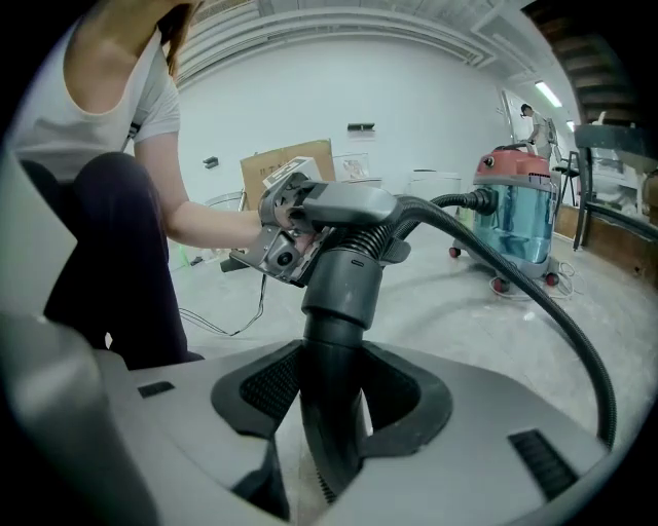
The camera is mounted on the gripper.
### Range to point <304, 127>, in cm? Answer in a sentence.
It's roughly 136.9 cm from the lens.

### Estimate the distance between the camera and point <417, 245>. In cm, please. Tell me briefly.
80.6 cm, roughly.

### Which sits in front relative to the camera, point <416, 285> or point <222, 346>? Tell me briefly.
Point <222, 346>.

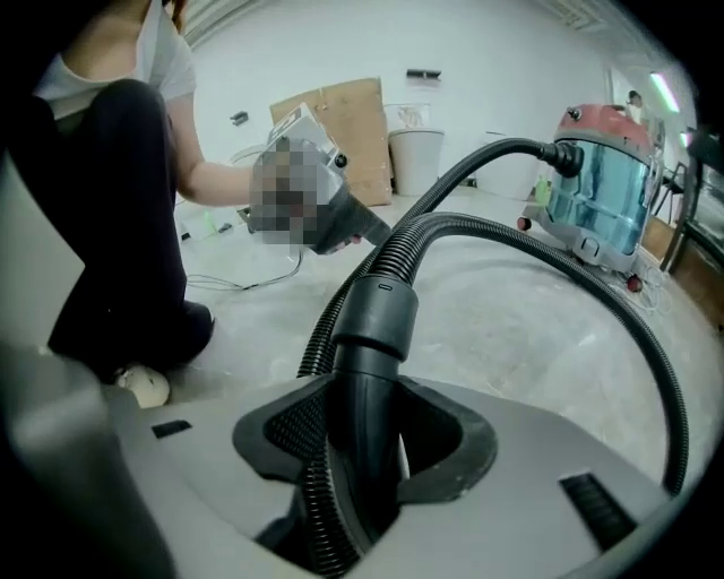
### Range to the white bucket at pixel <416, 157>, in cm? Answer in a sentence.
It's roughly 85.9 cm from the lens.

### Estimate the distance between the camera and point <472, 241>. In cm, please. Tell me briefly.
42.9 cm, roughly.

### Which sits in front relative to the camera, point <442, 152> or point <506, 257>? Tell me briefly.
Point <506, 257>.

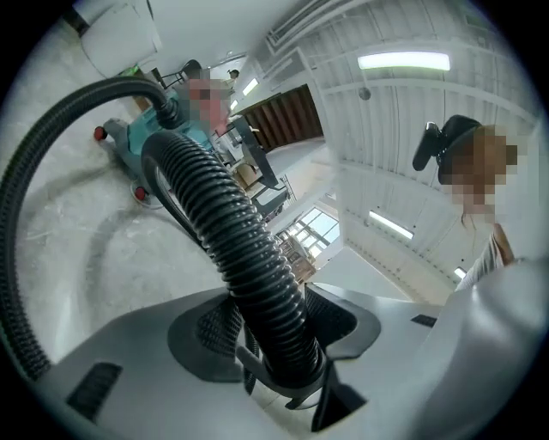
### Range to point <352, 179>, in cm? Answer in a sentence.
It's roughly 306.2 cm from the lens.

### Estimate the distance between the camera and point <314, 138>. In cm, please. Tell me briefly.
304.0 cm, roughly.

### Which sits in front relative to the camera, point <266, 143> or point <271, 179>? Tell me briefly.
Point <271, 179>.

